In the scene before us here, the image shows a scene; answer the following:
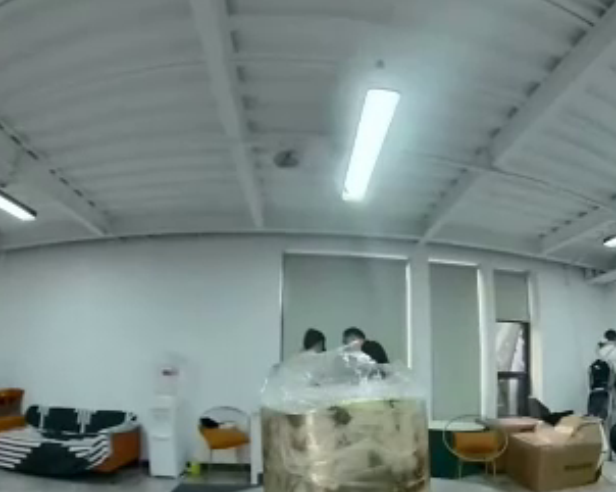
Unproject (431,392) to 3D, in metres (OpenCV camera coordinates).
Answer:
(1.494, 1.714, 3.210)

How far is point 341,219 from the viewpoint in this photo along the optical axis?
3.700 metres

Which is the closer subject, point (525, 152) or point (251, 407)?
point (525, 152)

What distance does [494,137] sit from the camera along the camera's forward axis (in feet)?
7.523

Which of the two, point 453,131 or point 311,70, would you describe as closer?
point 311,70

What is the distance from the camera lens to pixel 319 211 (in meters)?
3.700

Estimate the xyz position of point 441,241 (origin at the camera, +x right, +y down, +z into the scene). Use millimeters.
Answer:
(1633, -113, 3687)

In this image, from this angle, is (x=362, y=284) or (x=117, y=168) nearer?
(x=117, y=168)

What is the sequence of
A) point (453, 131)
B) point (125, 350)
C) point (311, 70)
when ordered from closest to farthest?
point (311, 70)
point (453, 131)
point (125, 350)

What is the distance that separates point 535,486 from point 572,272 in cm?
347.0

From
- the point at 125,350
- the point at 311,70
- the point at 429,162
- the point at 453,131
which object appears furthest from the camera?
the point at 125,350

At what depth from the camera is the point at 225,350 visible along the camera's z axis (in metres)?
3.361

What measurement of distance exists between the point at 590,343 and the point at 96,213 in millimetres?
6943

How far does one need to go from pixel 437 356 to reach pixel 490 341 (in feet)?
2.546

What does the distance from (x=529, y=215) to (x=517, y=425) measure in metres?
2.473

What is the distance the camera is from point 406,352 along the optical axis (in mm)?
3450

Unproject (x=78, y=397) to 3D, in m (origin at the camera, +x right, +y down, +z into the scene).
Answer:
(-2.901, 1.599, 3.083)

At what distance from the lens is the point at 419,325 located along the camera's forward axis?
3477 mm

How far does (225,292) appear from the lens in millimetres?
3624

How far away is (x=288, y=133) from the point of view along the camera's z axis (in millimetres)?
2556

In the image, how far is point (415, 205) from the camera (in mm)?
3422

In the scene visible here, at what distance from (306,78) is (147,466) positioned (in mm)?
4046

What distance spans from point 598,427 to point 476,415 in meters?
1.537
